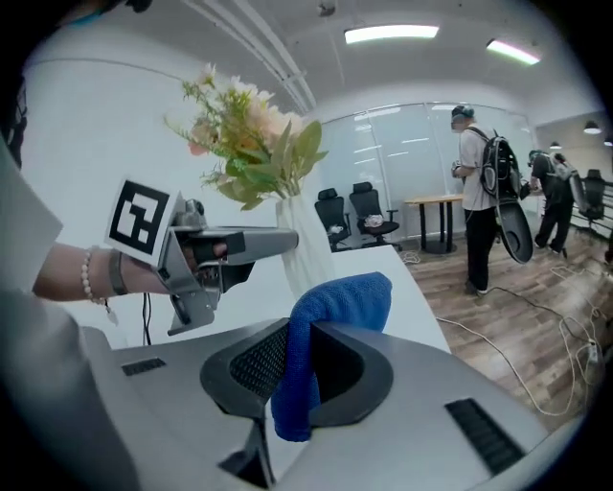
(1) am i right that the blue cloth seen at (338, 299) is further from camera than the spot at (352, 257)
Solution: no
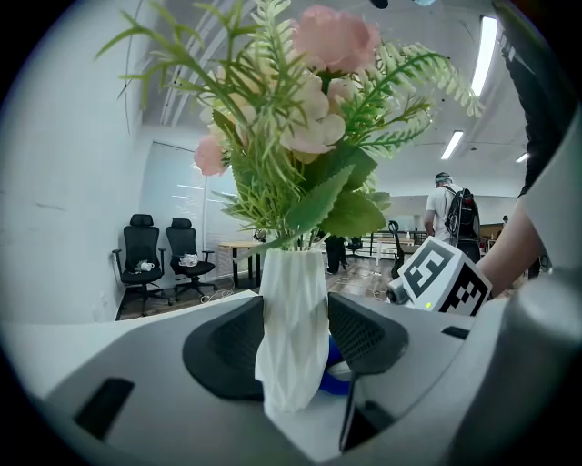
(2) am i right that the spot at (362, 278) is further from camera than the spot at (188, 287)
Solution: yes
